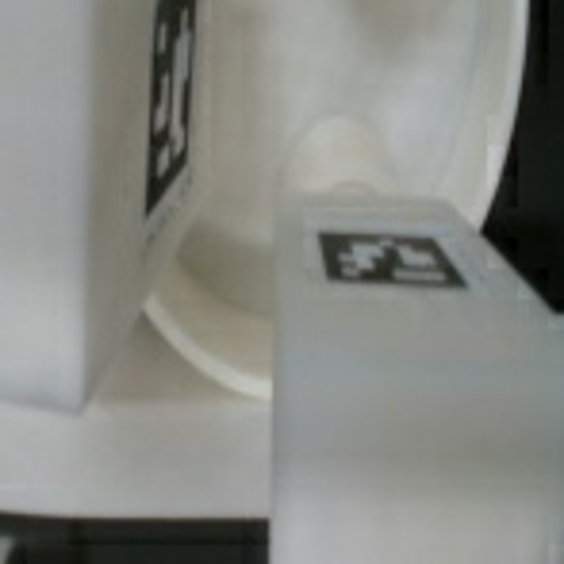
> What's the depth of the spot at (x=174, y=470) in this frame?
15.9 cm
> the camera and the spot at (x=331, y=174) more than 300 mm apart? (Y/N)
N
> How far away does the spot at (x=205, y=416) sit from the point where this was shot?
15.6 cm
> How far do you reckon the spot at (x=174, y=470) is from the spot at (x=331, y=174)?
6.0 cm
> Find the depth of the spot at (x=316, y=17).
15.3 cm
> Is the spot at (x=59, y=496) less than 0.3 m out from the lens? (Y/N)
Y
